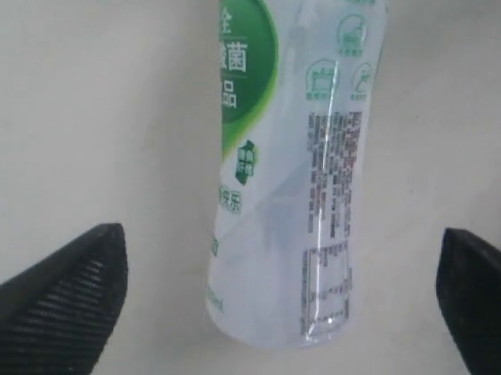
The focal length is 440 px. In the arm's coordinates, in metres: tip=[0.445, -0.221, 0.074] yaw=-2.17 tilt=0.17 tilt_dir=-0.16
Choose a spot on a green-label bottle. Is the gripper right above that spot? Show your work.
Green-label bottle: pixel (293, 153)
Spot straight below the gripper: (294, 215)
Offset right in the image ≈ 0.000 m
Offset up in the image ≈ 0.022 m
Image right, in the arm's axes = (cos(yaw), sin(yaw)) = (cos(-2.17), sin(-2.17)) = (-0.564, -0.826)
Image up, in the arm's axes = (-sin(yaw), cos(yaw)) = (0.826, -0.564)
Move = offset right × image right + offset up × image up = 0.000 × (-0.564, -0.826) + 0.022 × (0.826, -0.564) = (0.018, -0.012) m
Target = tip + move = (0.445, -0.221) + (0.018, -0.012) = (0.463, -0.233) m
Distance to move = √(0.018² + (-0.012)²) = 0.022 m
Lined up (within 0.02 m)? 0.022 ≥ 0.02, so no
